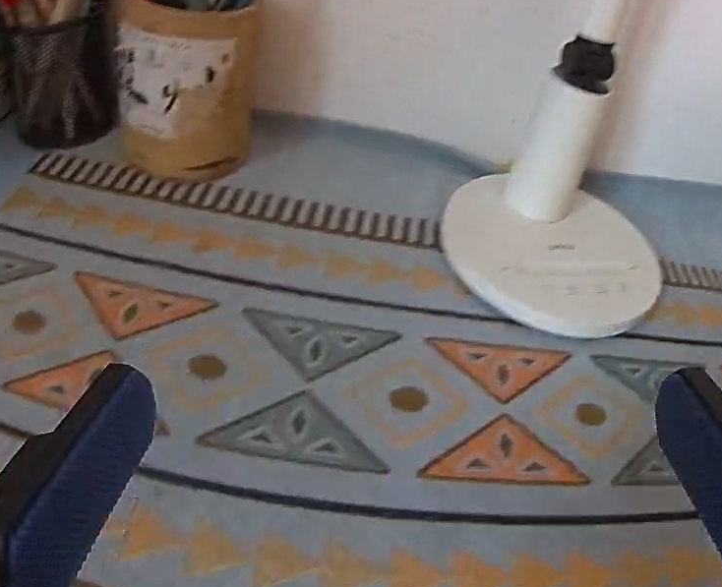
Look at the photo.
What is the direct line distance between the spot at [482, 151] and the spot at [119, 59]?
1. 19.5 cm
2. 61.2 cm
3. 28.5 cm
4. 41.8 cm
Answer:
3
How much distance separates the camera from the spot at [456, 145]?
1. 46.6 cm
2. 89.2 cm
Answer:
1
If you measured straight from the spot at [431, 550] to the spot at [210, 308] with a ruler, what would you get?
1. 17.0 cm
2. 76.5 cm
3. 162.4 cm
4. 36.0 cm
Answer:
1
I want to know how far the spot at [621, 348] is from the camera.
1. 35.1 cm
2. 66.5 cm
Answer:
1
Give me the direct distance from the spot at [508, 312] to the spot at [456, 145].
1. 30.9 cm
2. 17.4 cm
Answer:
2
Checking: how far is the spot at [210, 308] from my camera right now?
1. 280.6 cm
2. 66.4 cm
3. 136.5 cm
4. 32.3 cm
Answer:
4
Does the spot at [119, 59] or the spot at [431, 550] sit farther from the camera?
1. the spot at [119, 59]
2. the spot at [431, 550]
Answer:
1
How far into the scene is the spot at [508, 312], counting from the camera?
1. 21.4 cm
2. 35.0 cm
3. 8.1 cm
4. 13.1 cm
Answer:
2
